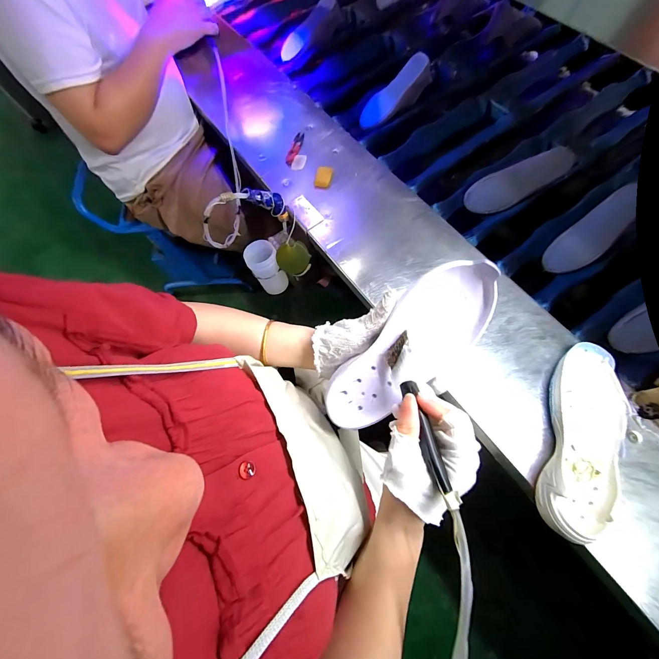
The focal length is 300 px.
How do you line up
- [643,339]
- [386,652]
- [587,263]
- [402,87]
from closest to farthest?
1. [386,652]
2. [643,339]
3. [587,263]
4. [402,87]

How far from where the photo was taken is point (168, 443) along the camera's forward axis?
0.210 metres

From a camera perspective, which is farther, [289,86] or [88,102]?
[289,86]

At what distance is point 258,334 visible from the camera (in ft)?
1.268

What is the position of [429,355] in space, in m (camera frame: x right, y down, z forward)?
(0.108, 0.028, 0.327)

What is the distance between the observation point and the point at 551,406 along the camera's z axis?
473 mm

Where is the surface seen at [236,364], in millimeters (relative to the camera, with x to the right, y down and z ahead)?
(-89, 34, 288)

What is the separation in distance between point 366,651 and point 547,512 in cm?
30.7

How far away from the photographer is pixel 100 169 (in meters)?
0.827

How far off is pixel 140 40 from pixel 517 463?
1084 mm

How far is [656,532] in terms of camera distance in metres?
0.421

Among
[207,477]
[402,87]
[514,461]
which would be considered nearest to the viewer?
[207,477]

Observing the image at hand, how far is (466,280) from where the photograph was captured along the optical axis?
0.295 meters

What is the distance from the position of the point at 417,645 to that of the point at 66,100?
1621 millimetres

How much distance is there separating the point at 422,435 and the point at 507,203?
632 mm

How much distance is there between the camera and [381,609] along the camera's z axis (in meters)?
0.256

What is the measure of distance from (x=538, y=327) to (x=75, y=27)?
0.983m

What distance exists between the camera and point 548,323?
21.12 inches

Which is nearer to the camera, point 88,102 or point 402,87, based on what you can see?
point 88,102

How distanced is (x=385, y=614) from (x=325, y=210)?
2.145 ft

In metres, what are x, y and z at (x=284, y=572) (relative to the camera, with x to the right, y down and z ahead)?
(-0.030, 0.163, 0.201)

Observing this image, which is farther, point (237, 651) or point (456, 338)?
point (456, 338)

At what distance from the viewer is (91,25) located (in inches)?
24.19
